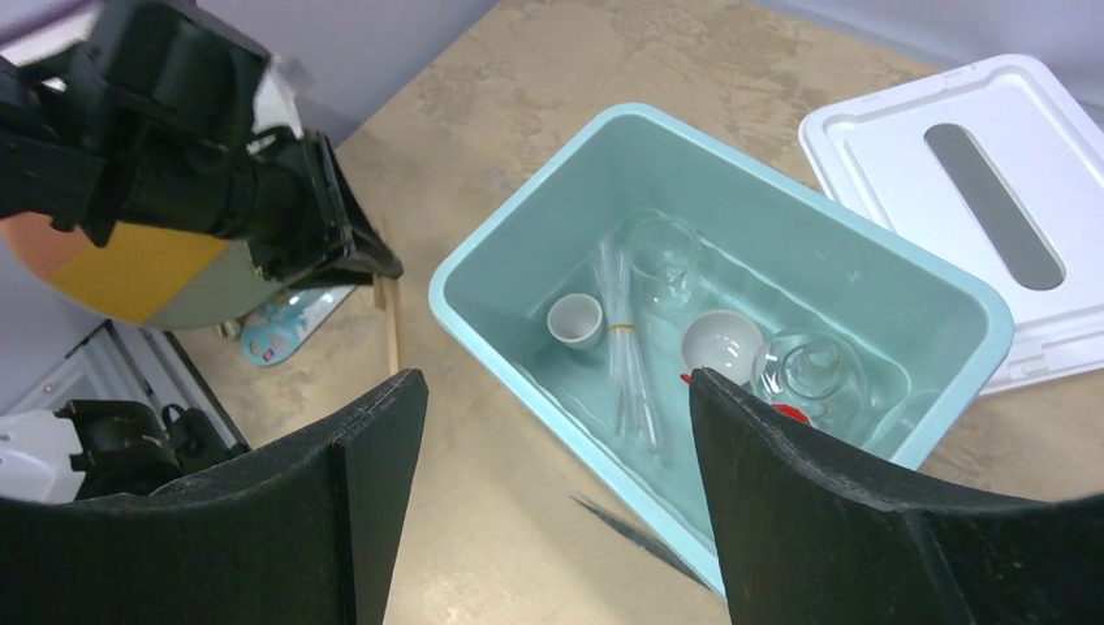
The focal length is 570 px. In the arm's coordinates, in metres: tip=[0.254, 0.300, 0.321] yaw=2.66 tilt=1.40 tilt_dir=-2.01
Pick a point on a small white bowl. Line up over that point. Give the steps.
Small white bowl: pixel (577, 309)
Spot straight below the gripper: (640, 498)
Error right in the image ~ -0.055 m
Error up in the image ~ 0.175 m
Image right, in the arm's axes = (cos(yaw), sin(yaw)) = (cos(2.66), sin(2.66)) = (-0.886, 0.463)
Image up, in the arm's axes = (-sin(yaw), cos(yaw)) = (-0.463, -0.886)
Move = error right * image right + error up * image up = -0.055 * (-0.886, 0.463) + 0.175 * (-0.463, -0.886) = (-0.032, -0.181) m
Goal = tip + move = (0.254, 0.300) + (-0.032, -0.181) = (0.222, 0.119) m
Length of the move = sqrt((-0.032)**2 + (-0.181)**2) = 0.184 m
Lined up to begin with (within 0.02 m)? 0.184 >= 0.02, so no
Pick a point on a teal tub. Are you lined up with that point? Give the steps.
Teal tub: pixel (802, 266)
Spot straight below the gripper: (640, 498)
Error right in the image ~ 0.116 m
Error up in the image ~ 0.161 m
Image right, in the arm's axes = (cos(yaw), sin(yaw)) = (cos(2.66), sin(2.66)) = (-0.886, 0.463)
Image up, in the arm's axes = (-sin(yaw), cos(yaw)) = (-0.463, -0.886)
Move = error right * image right + error up * image up = 0.116 * (-0.886, 0.463) + 0.161 * (-0.463, -0.886) = (-0.177, -0.089) m
Goal = tip + move = (0.254, 0.300) + (-0.177, -0.089) = (0.077, 0.211) m
Length of the move = sqrt((-0.177)**2 + (-0.089)**2) = 0.198 m
Lined up (within 0.02 m)? 0.198 >= 0.02, so no
